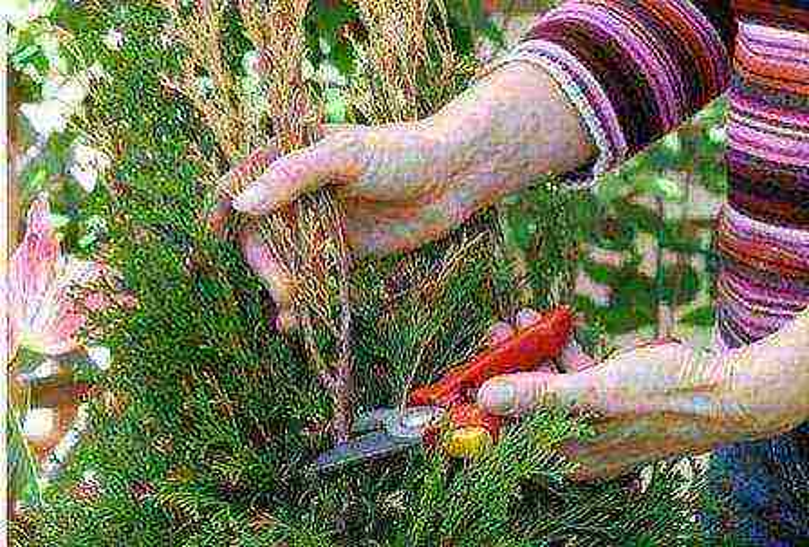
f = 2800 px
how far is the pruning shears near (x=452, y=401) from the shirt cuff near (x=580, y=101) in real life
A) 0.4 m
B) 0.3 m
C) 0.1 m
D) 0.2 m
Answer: B
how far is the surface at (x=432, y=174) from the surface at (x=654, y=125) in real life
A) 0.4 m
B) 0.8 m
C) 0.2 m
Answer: C
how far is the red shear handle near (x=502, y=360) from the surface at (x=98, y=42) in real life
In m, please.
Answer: 0.3 m
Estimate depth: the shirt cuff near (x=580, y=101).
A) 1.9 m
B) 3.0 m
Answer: A
